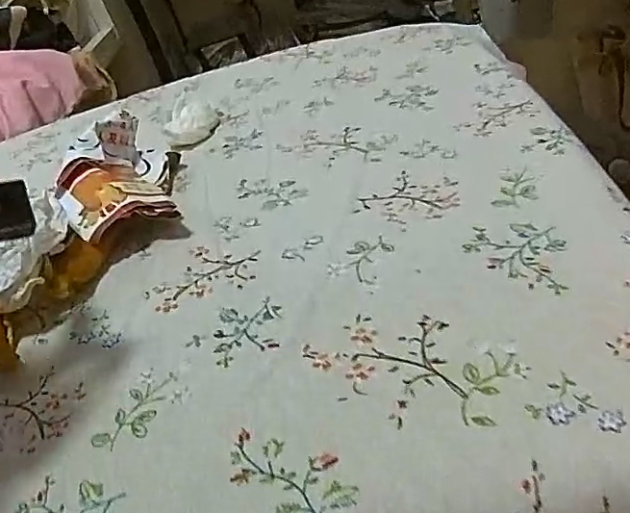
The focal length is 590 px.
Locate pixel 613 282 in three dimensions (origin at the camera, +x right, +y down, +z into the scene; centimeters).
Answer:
(12.3, 0.4, 22.1)

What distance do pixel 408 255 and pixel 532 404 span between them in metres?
0.10

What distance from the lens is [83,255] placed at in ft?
1.01

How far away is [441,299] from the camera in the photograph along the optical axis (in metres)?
0.24

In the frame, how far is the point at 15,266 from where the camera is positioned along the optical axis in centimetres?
27.2

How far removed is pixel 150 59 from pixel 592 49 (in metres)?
1.03

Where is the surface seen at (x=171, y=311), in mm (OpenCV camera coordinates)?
(-67, 25, 271)

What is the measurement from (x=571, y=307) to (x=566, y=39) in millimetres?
936

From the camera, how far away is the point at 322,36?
154.3 centimetres

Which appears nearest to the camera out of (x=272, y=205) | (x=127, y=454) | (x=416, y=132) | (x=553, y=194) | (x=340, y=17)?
(x=127, y=454)

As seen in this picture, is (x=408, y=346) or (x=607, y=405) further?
(x=408, y=346)

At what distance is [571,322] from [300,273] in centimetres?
12.4

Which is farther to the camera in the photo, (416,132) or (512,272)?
(416,132)

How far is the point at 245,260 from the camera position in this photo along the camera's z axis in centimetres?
29.4

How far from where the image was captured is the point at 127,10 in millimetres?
1313

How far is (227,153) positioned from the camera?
1.330 feet

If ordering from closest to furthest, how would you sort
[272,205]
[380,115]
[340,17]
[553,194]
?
[553,194]
[272,205]
[380,115]
[340,17]

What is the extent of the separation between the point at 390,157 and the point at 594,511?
0.24 meters

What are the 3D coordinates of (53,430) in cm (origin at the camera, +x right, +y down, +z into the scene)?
(-10.7, 7.1, 22.0)

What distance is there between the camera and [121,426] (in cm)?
21.5

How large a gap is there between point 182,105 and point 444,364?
1.075ft

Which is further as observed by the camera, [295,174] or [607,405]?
[295,174]

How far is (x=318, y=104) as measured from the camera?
1.446 feet
